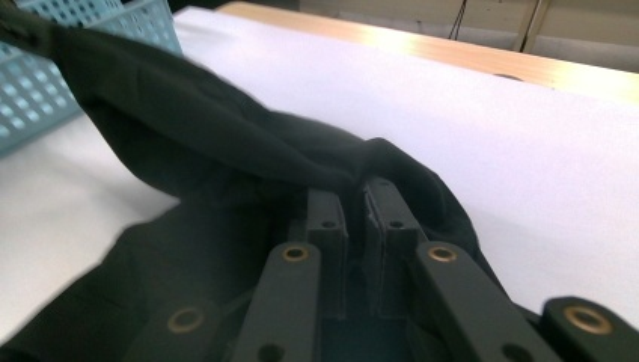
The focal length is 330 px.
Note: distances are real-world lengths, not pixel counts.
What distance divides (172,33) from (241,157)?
395mm

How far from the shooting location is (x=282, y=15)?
0.57 metres

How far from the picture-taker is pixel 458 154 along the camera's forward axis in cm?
27.2

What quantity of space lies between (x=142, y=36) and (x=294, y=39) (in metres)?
0.19

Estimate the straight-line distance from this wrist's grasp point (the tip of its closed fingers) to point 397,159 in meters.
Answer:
0.03

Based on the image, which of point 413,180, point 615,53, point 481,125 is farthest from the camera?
point 615,53

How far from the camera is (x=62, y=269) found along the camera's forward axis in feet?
0.79

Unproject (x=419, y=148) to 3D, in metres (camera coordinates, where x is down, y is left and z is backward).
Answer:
(-0.028, -0.087, -0.282)

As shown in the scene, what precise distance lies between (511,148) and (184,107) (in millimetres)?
256

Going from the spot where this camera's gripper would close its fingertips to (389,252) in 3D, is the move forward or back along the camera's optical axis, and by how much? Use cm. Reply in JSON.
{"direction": "back", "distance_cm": 3.6}

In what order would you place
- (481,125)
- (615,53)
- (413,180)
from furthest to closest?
(615,53)
(481,125)
(413,180)

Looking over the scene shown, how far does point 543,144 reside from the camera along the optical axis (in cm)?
27.0

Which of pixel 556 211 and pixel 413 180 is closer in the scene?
pixel 413 180

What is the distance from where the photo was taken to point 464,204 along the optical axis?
0.24m

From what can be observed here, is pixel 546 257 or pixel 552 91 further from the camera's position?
pixel 552 91

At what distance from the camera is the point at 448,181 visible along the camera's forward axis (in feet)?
0.83

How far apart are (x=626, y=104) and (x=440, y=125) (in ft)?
0.54

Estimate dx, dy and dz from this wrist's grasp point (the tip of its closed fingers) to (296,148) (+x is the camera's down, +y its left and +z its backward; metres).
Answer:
(-0.019, 0.018, -0.017)

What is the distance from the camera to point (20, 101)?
0.33m

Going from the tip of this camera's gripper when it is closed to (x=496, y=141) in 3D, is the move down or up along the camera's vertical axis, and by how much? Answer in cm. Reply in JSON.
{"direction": "up", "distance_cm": 4.0}

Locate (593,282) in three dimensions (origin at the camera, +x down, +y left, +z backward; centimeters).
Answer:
(6.0, -16.0, -19.0)

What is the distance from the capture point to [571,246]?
0.21 metres

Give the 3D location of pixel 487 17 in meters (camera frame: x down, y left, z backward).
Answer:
(-0.633, -0.654, -1.262)

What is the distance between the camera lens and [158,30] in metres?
0.42

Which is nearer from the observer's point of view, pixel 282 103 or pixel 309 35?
pixel 282 103

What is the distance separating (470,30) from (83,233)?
4.911 ft

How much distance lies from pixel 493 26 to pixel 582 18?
275 millimetres
